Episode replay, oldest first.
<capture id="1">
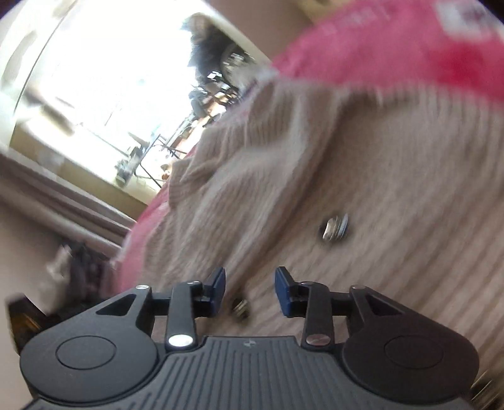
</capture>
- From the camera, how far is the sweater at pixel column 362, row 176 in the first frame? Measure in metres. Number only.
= 0.196
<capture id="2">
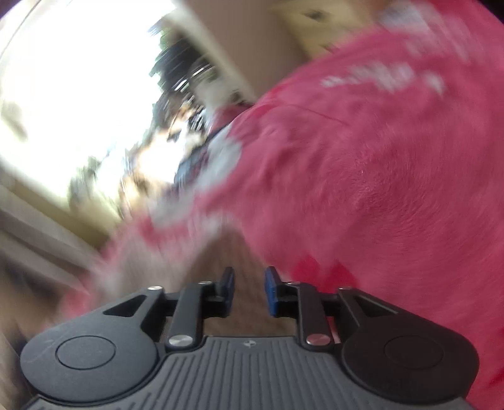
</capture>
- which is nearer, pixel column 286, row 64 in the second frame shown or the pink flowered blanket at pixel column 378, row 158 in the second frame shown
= pink flowered blanket at pixel column 378, row 158 in the second frame shown
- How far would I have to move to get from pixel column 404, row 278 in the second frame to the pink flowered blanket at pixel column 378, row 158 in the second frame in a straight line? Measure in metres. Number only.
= 0.114
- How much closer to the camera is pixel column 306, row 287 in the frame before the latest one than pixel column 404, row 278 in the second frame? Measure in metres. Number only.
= 0.039
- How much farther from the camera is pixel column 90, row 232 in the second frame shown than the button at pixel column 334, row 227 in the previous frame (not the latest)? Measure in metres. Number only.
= 1.378
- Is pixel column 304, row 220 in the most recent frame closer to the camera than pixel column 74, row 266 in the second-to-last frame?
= yes
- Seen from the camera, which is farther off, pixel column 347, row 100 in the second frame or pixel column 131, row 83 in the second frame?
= pixel column 131, row 83 in the second frame
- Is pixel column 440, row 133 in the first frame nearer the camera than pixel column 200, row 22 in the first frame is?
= yes
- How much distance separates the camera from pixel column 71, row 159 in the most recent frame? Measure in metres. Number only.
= 1.703
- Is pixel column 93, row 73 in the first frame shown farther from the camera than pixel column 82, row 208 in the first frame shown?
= yes
